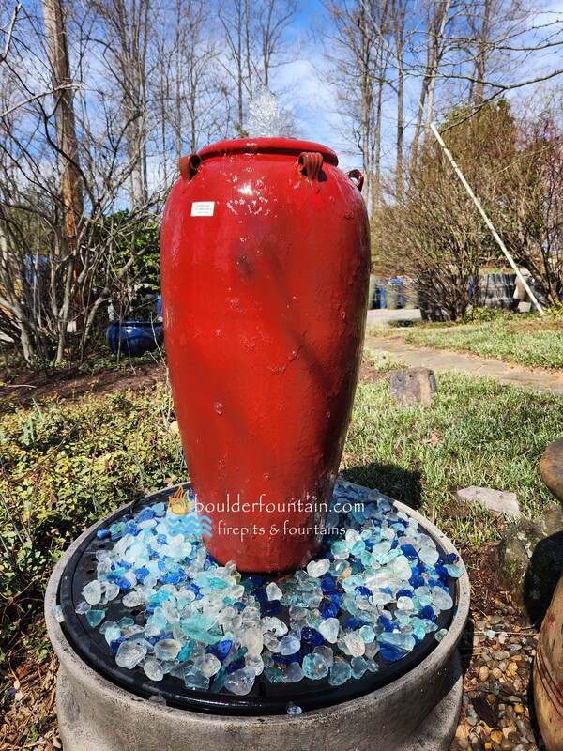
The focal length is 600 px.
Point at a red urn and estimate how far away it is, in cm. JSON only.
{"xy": [266, 337], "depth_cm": 129.7}
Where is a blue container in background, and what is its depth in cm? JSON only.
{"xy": [134, 337], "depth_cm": 490.9}
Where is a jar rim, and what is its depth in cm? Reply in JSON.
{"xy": [267, 147], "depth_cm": 131.0}
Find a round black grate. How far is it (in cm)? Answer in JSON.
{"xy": [196, 697], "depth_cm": 117.0}
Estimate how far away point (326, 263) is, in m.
1.287
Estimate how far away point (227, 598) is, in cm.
141.5
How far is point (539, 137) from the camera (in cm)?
660.5
